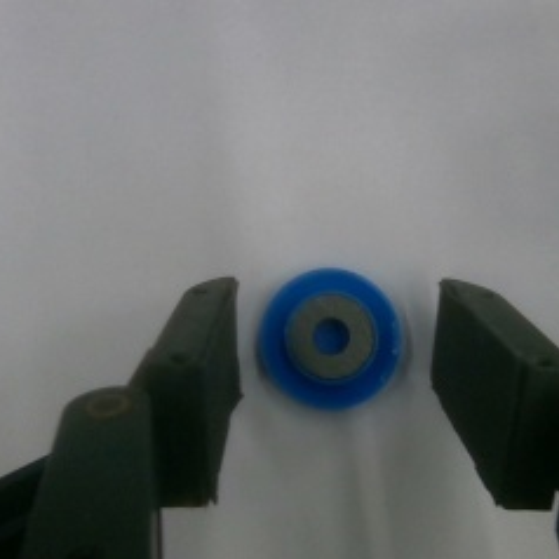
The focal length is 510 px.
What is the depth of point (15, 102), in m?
0.12
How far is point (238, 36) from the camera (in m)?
0.12
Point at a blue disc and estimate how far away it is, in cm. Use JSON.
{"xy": [329, 327], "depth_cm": 11.0}
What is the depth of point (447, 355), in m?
0.09
